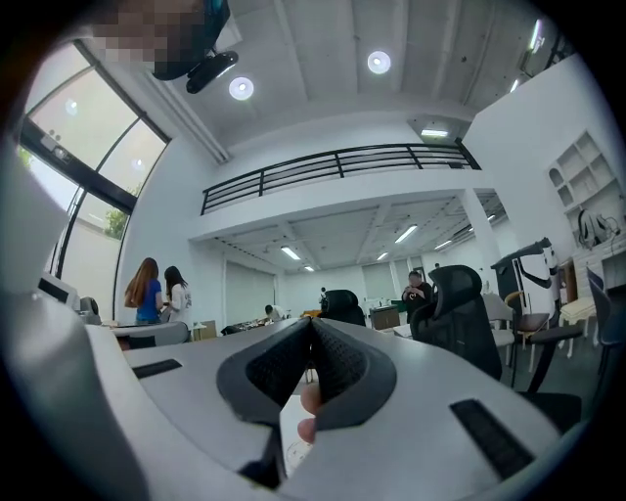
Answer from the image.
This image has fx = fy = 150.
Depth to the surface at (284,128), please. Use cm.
289.2
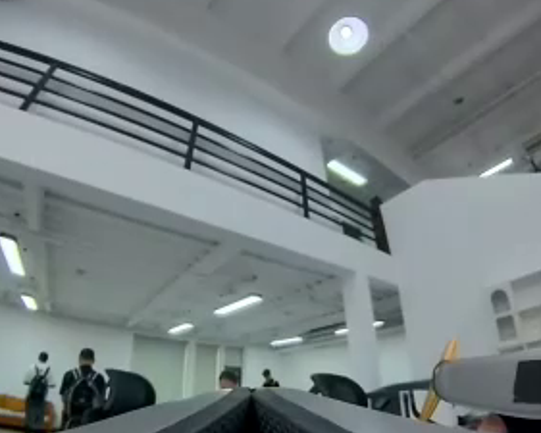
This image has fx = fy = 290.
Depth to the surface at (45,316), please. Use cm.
471.4
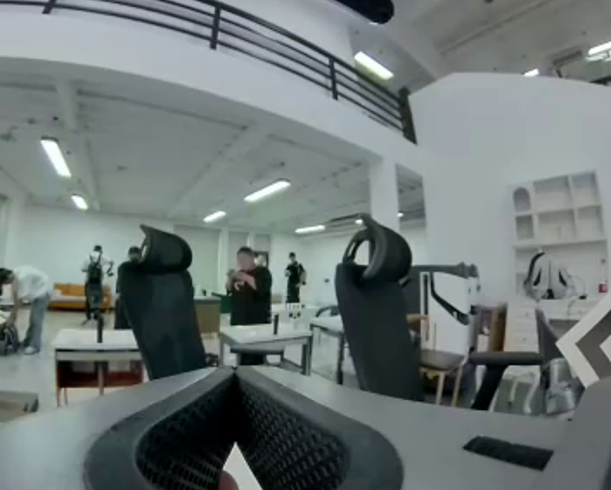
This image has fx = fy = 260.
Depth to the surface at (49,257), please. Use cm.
370.5
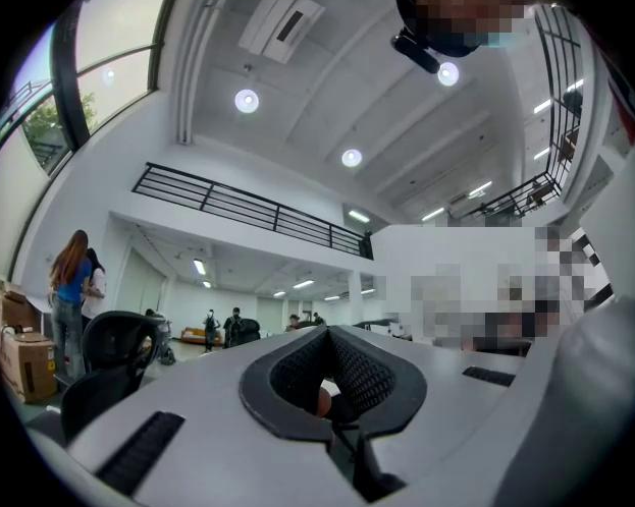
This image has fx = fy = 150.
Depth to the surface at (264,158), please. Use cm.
347.8
